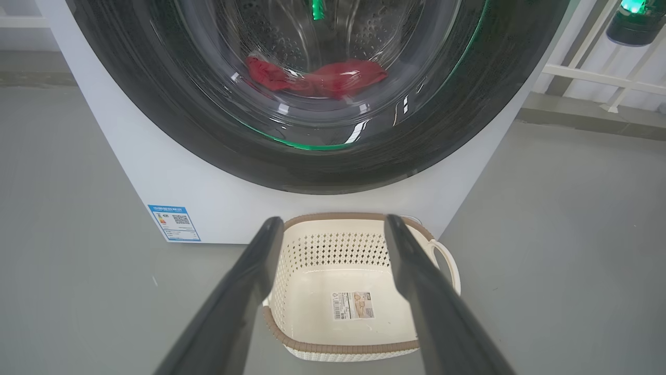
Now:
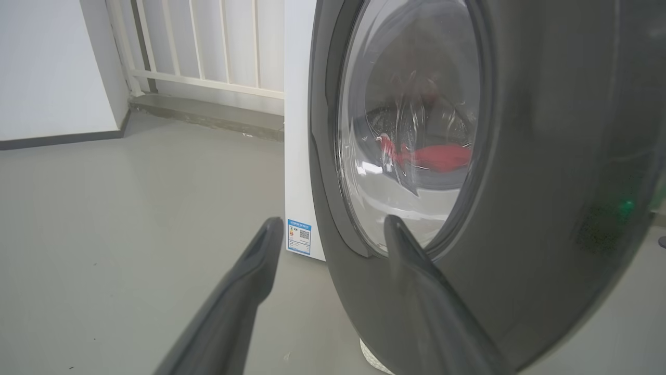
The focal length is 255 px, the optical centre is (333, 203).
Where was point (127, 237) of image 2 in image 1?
out of view
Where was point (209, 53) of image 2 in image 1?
out of view
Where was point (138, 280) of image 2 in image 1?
out of view
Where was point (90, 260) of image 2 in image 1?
out of view
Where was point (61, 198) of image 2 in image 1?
out of view
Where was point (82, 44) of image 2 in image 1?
out of view
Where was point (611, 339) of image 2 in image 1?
[533, 251]
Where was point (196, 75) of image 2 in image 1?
out of view
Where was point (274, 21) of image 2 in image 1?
out of view
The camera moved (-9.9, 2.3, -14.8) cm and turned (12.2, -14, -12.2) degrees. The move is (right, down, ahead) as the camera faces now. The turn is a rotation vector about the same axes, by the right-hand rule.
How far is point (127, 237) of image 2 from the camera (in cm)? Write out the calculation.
Match in image 1: out of view, so can't triangulate
Depth by eye ≈ 76.6 cm
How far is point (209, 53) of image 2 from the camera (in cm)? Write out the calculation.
Match in image 1: out of view, so can't triangulate
Depth by eye ≈ 131.3 cm
